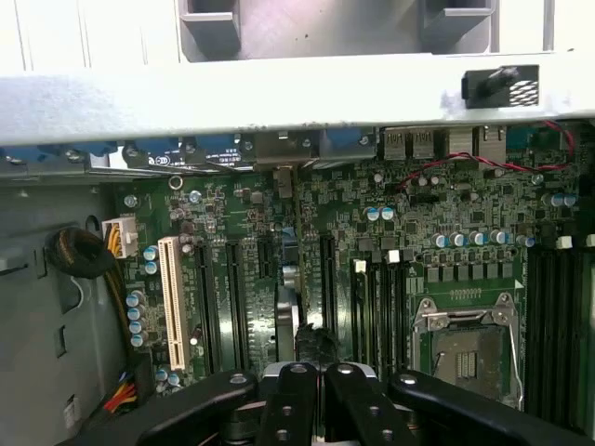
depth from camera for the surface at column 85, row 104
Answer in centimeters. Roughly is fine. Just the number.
9

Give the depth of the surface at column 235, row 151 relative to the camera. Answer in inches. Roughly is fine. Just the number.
5

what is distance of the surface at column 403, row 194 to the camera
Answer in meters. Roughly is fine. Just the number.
0.24

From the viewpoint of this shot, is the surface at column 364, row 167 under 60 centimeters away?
yes

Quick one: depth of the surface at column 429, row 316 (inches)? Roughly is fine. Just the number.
10

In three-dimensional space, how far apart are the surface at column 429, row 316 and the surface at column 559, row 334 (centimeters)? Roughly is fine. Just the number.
10

